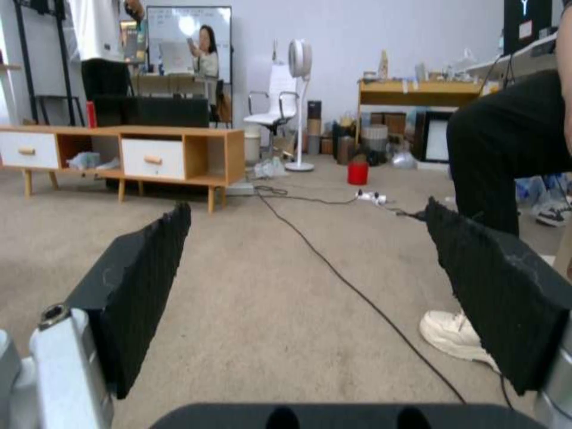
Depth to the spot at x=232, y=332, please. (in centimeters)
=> 88.9 cm or so.
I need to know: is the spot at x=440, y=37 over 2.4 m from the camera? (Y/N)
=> Y.
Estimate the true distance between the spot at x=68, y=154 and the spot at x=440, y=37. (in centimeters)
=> About 444.4 cm, straight-line.
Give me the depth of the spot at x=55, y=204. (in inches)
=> It's 77.4 in away.
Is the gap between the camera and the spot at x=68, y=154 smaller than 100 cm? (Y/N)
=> N.
